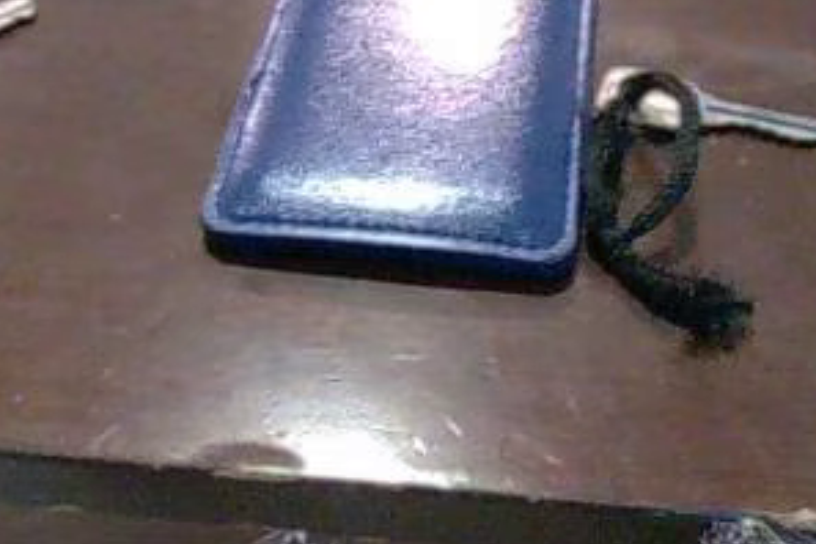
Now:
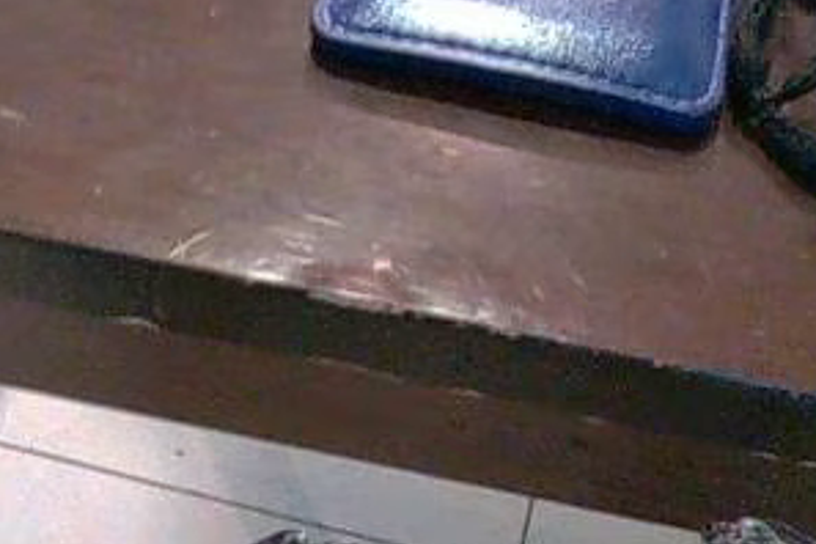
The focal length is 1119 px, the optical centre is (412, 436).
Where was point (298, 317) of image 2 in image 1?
[207, 492]
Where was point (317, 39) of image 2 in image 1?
[208, 233]
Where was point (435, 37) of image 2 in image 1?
[312, 218]
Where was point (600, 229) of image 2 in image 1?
[474, 378]
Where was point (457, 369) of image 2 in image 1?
[358, 522]
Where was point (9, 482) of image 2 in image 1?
out of view
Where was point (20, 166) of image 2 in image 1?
out of view
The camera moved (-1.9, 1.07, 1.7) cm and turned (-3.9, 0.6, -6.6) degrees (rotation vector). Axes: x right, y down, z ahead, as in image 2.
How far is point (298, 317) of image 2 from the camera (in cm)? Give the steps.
In image 1: (207, 492)
Lens distortion: small
With the camera's turn undone = (207, 492) rotated by (3.9, -0.6, 6.6) degrees = (194, 391)
Shift in x = 194 - 298 = -104 px
Pixels from centre = 194 - 412 = -218 px
Depth = (focal length * move right - pixels from centre * move ahead) / shift = (1119 * (-1.9) - (-218) * 1.7) / (-104) = (-2126.1 - (-370.6)) / (-104) = -1755.5 / (-104) = 16.9 cm
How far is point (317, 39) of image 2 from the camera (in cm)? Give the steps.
In image 1: (208, 233)
Lens distortion: small
With the camera's turn undone = (208, 233) rotated by (3.9, -0.6, 6.6) degrees = (222, 130)
Shift in x = 222 - 317 = -95 px
Pixels from centre = 222 - 412 = -190 px
Depth = (focal length * move right - pixels from centre * move ahead) / shift = (1119 * (-1.9) - (-190) * 1.7) / (-95) = (-2126.1 - (-323)) / (-95) = -1803.1 / (-95) = 19.0 cm
